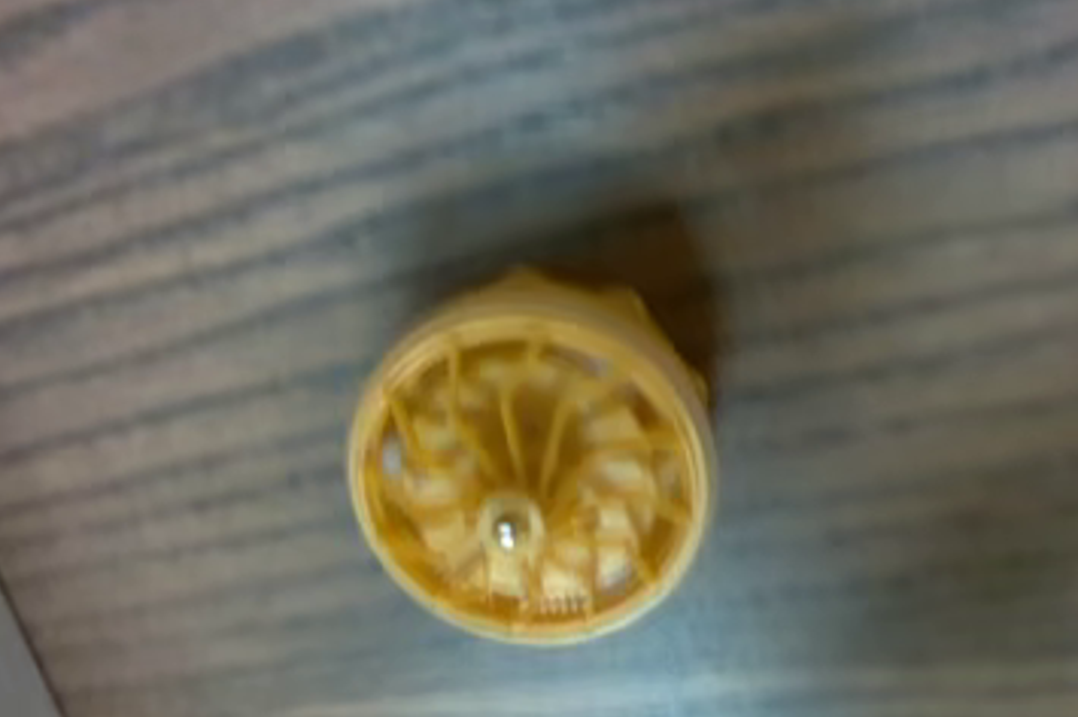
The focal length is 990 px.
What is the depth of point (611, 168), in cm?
14.0
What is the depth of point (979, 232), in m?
0.142
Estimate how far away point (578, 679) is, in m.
0.179
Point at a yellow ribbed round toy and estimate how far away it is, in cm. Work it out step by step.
Pixel: (529, 469)
Endpoints: (427, 320), (645, 612)
Span in pixels = sqrt((645 - 427)^2 + (612 - 320)^2) = 364 px
Physical span: about 5.0 cm
Distance = focal length * physical span / span in pixels = 990 * 5.0 / 364 = 13.6 cm
